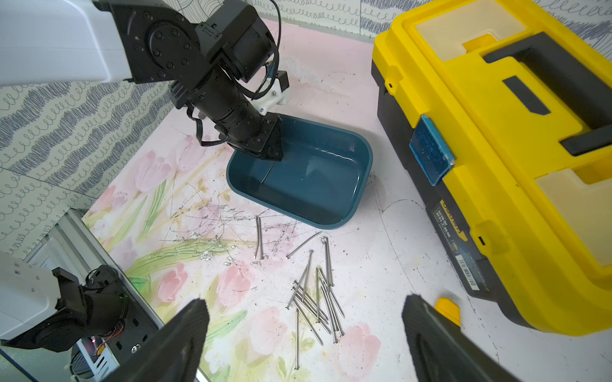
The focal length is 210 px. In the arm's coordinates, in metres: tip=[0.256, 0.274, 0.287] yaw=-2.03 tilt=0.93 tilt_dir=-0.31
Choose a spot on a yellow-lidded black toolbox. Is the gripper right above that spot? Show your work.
Yellow-lidded black toolbox: pixel (497, 132)
Spot straight below the gripper: (337, 300)
Offset right in the image ~ 0.164 m
Offset up in the image ~ 0.133 m
Image right, in the arm's axes = (cos(yaw), sin(yaw)) = (cos(-2.03), sin(-2.03)) = (-0.443, -0.896)
Image up, in the arm's axes = (-sin(yaw), cos(yaw)) = (0.896, -0.443)
Move = offset right * image right + offset up * image up = 0.164 * (-0.443, -0.896) + 0.133 * (0.896, -0.443) = (0.047, -0.206) m
Goal = tip + move = (0.256, 0.274) + (0.047, -0.206) = (0.303, 0.068) m
Length of the move = sqrt(0.047**2 + (-0.206)**2) = 0.211 m
Lined up (within 0.02 m)? 0.211 >= 0.02, so no
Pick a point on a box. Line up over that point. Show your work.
Box: pixel (315, 178)
Spot straight below the gripper: (337, 300)
Offset right in the image ~ -0.030 m
Offset up in the image ~ 0.199 m
Image right, in the arm's axes = (cos(yaw), sin(yaw)) = (cos(-2.03), sin(-2.03)) = (-0.443, -0.896)
Image up, in the arm's axes = (-sin(yaw), cos(yaw)) = (0.896, -0.443)
Move = offset right * image right + offset up * image up = -0.030 * (-0.443, -0.896) + 0.199 * (0.896, -0.443) = (0.192, -0.061) m
Goal = tip + move = (0.256, 0.274) + (0.192, -0.061) = (0.448, 0.213) m
Length of the move = sqrt(0.192**2 + (-0.061)**2) = 0.201 m
Lined up to begin with (within 0.02 m)? 0.201 >= 0.02, so no
